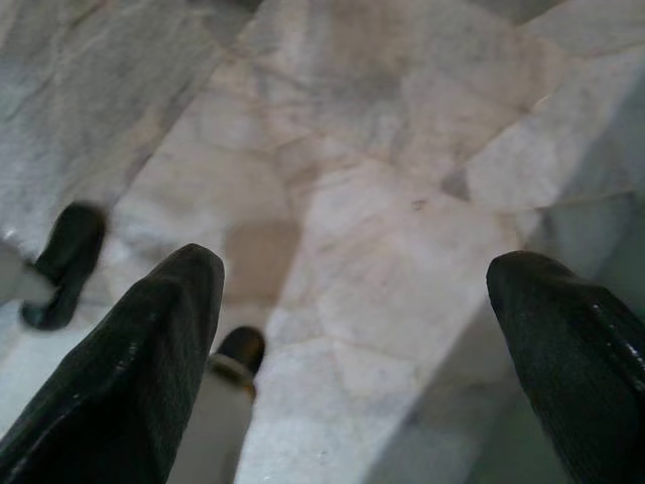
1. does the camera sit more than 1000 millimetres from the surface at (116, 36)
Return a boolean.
false
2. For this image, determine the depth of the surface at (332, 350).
about 655 millimetres
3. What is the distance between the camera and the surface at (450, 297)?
about 680 millimetres
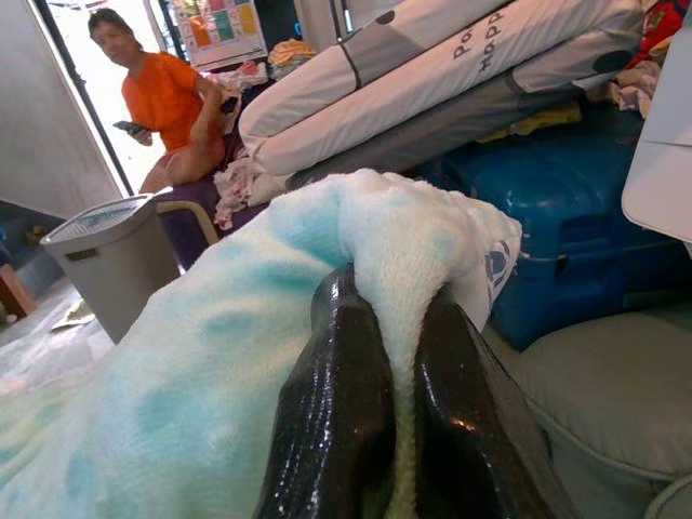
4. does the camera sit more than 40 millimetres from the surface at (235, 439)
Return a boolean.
true
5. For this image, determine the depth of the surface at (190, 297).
about 106 millimetres
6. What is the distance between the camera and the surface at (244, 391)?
about 85 millimetres
